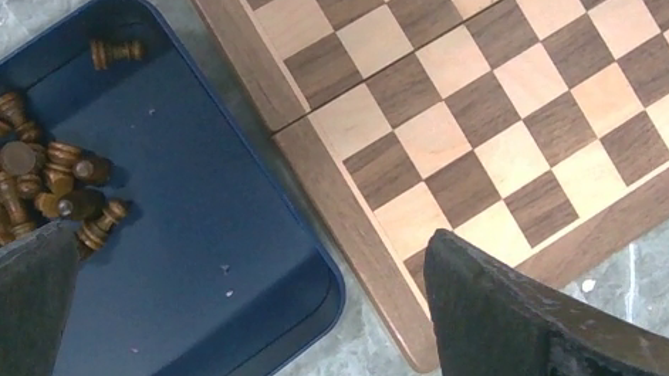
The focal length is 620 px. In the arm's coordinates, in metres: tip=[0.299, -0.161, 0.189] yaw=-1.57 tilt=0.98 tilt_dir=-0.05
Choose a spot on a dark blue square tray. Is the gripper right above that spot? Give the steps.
Dark blue square tray: at (210, 287)
Spot straight below the gripper: (240, 226)
Offset right in the image ≈ -0.016 m
Offset up in the image ≈ -0.032 m
Image right, in the arm's axes = (cos(yaw), sin(yaw)) = (cos(-1.57), sin(-1.57)) = (0.001, -1.000)
Image up, in the arm's axes = (-sin(yaw), cos(yaw)) = (1.000, 0.001)
Move = offset right × image right + offset up × image up = -0.016 × (0.001, -1.000) + (-0.032) × (1.000, 0.001) = (-0.032, 0.016) m
Target = tip + move = (0.299, -0.161) + (-0.032, 0.016) = (0.267, -0.145) m
Distance to move = √((-0.032)² + 0.016²) = 0.036 m
Lined up (within 0.02 m)? 0.036 ≥ 0.02, so no
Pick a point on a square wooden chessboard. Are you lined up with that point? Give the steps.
Square wooden chessboard: at (529, 50)
Spot straight below the gripper: (240, 226)
Offset right in the image ≈ 0.149 m
Offset up in the image ≈ 0.093 m
Image right, in the arm's axes = (cos(yaw), sin(yaw)) = (cos(-1.57), sin(-1.57)) = (0.001, -1.000)
Image up, in the arm's axes = (-sin(yaw), cos(yaw)) = (1.000, 0.001)
Move = offset right × image right + offset up × image up = 0.149 × (0.001, -1.000) + 0.093 × (1.000, 0.001) = (0.093, -0.149) m
Target = tip + move = (0.299, -0.161) + (0.093, -0.149) = (0.392, -0.310) m
Distance to move = √(0.093² + (-0.149)²) = 0.176 m
Lined up (within 0.02 m)? 0.176 ≥ 0.02, so no
